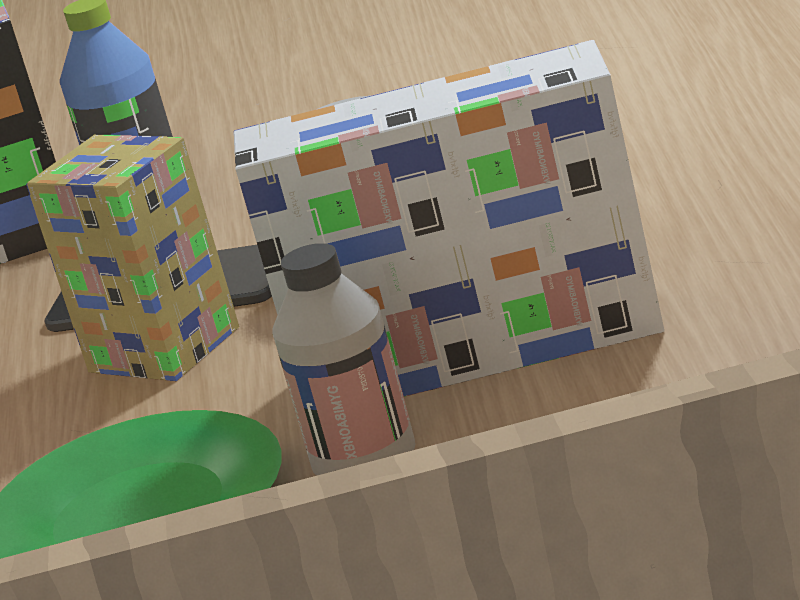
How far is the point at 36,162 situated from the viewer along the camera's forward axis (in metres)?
1.687

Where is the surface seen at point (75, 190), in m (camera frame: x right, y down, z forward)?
(-0.192, -0.065, 1.441)

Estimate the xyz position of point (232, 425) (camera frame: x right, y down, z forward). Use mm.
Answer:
(-95, 71, 1379)

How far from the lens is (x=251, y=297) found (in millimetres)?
1548

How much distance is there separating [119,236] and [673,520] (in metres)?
0.526

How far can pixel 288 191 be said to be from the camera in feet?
4.372

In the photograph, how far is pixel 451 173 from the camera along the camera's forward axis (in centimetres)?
133.6

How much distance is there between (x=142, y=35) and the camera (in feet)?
6.854

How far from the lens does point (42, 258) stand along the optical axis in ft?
5.578

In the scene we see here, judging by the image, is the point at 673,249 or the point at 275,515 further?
the point at 673,249

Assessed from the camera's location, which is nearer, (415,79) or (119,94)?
(119,94)

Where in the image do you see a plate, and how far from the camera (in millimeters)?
(136, 476), 1374 millimeters

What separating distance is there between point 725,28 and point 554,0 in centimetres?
18.5

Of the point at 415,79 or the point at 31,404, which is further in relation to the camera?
the point at 415,79

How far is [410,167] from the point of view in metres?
1.333

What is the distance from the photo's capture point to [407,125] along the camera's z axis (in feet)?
4.339

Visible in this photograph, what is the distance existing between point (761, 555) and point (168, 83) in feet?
3.398

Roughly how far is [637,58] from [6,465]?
1.949 feet
